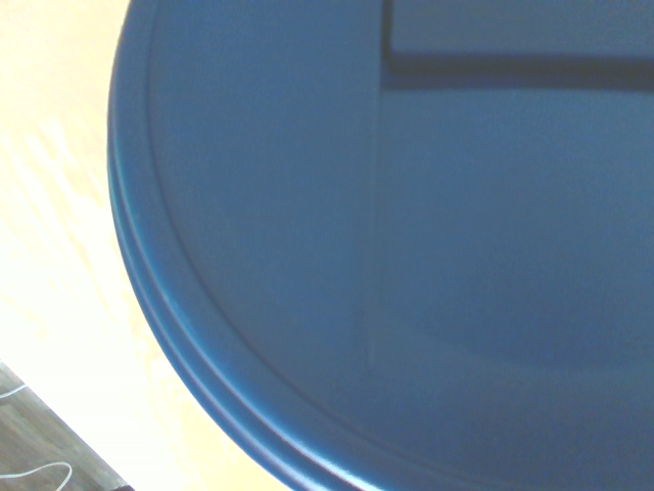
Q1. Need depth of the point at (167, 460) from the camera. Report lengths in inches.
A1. I'd estimate 25.9 in.

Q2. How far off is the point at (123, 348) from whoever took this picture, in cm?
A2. 49.9 cm, roughly.

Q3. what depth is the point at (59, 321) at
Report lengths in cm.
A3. 45.8 cm, roughly.

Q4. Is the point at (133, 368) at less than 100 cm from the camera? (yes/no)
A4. Yes

